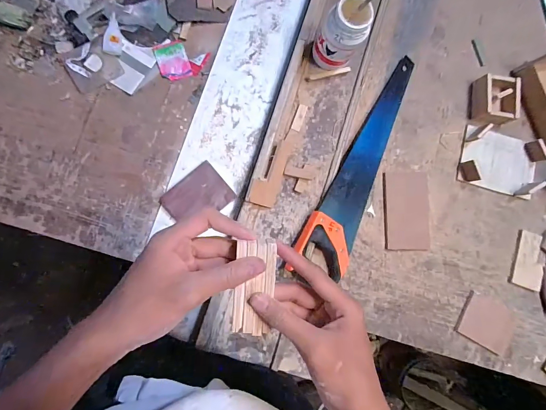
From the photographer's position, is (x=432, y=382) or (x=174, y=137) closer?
(x=174, y=137)

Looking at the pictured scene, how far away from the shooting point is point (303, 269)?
0.972 ft

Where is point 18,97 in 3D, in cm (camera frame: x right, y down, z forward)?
(-47.1, -19.9, 56.2)

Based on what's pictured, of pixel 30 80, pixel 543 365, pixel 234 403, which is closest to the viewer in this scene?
pixel 234 403

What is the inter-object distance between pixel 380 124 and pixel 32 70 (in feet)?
2.227

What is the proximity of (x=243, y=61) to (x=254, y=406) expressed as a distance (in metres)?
0.574

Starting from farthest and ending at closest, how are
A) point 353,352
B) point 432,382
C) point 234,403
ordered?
point 432,382, point 234,403, point 353,352

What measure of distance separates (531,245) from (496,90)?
1.105ft

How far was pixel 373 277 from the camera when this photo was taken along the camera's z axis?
0.638m

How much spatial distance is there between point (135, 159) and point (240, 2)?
0.380 meters

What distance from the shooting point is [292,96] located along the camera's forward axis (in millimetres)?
611

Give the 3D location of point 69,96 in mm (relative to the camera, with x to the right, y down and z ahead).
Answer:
(-381, -203, 570)

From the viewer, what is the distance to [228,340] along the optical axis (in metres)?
0.580

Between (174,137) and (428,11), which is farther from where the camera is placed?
(428,11)

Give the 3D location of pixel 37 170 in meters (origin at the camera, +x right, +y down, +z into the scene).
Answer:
(-0.429, -0.063, 0.561)

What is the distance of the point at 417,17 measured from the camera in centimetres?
67.6

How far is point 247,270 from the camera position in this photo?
27.1 cm

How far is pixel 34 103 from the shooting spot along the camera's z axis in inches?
22.31

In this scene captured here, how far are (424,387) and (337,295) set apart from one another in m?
1.162

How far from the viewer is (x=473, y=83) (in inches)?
26.88

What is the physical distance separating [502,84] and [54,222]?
37.11 inches

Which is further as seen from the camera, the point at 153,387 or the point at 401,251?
the point at 401,251

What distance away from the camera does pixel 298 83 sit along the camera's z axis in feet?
2.012
